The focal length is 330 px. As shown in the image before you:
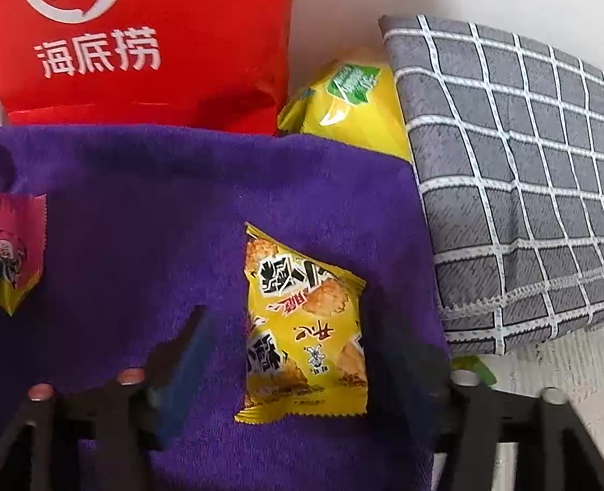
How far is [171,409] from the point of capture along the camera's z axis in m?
0.07

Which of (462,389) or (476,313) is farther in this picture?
(476,313)

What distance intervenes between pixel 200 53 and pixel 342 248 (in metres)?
0.13

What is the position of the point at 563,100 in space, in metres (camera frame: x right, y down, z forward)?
(0.222, -0.118, 0.189)

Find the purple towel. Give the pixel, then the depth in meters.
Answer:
[143,208], 0.184 meters

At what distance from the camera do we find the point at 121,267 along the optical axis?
165mm

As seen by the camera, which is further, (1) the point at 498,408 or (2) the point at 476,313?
(2) the point at 476,313

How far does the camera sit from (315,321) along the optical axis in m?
0.12

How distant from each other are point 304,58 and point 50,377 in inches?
11.93

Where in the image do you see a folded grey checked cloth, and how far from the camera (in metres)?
(519, 165), 0.178 metres

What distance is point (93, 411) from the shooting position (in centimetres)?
6.3

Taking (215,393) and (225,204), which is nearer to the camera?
(215,393)

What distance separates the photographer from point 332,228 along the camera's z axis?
0.606 ft

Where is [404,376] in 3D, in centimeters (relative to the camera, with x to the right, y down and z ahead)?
(2.9, 3.8, 8.6)

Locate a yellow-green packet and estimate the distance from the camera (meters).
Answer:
(349, 106), 0.189 meters

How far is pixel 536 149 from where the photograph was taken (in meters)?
0.18

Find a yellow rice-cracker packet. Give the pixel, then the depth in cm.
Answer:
[306, 318], 11.9 cm

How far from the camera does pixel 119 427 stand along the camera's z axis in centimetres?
5.7

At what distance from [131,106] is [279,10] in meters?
0.11

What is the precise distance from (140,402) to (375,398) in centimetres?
10.0

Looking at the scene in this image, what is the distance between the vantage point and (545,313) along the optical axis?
0.14 meters
